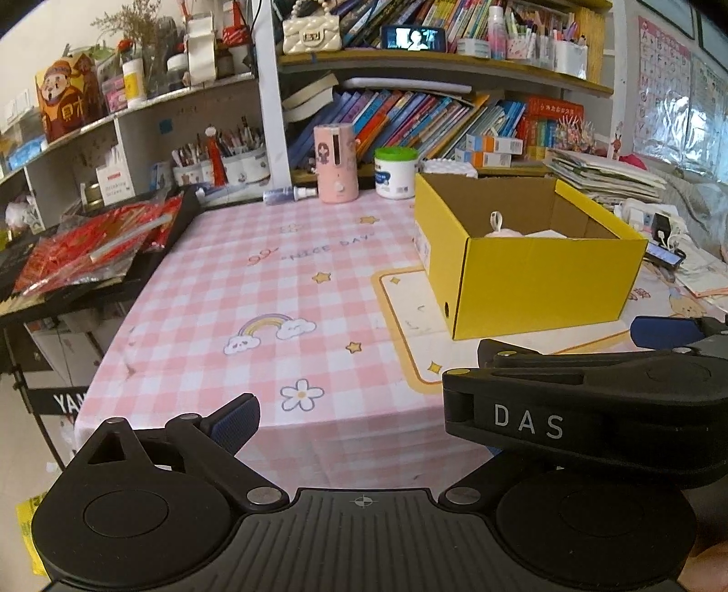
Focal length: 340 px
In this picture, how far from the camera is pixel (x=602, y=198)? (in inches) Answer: 24.8
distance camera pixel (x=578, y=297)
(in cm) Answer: 32.4
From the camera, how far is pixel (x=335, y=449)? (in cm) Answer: 30.0
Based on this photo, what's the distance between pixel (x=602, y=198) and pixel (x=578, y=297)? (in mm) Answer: 514
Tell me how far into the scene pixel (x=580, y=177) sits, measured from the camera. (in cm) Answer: 62.0
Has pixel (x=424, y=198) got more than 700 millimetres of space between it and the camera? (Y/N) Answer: N.
